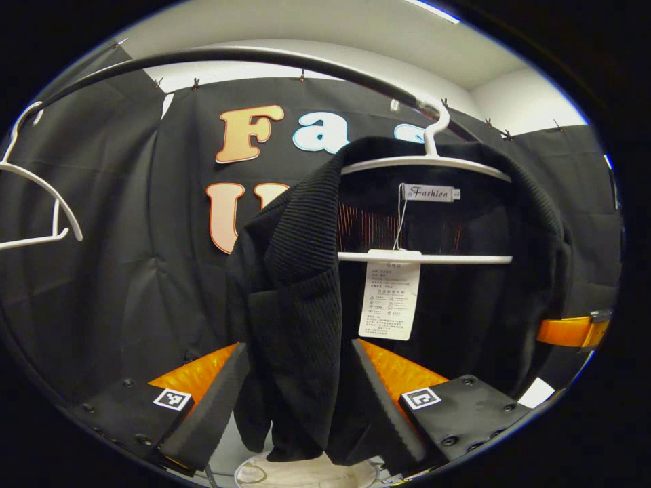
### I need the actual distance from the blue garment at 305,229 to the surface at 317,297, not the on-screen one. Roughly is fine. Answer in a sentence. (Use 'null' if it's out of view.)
null

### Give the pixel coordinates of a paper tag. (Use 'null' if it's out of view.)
386,298

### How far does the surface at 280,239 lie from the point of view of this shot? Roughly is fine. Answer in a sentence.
It's about 0.16 meters away.

